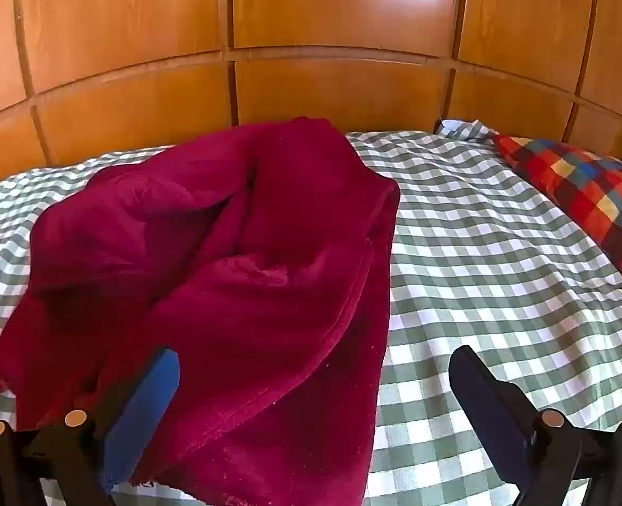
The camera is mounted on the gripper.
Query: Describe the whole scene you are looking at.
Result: A crumpled, dark red cloth lies on a green-grey and white checked cover, with part of a multicoloured checked item at the right edge. Behind it is a curved-looking wall or headboard of shiny orange-brown panels. Two dark gripper fingers, one with a blue pad showing, reach in from the lower corners.
Query: Let me know the depth of the spot located at (x=501, y=274).
Result: Around 11.3 inches.
Query: Can you tell how much farther the camera is from the surface at (x=182, y=21) than from the surface at (x=248, y=451)?
Result: Around 10.4 inches.
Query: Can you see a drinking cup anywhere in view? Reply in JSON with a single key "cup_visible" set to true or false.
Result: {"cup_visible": false}
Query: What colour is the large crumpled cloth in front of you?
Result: Deep red or maroon
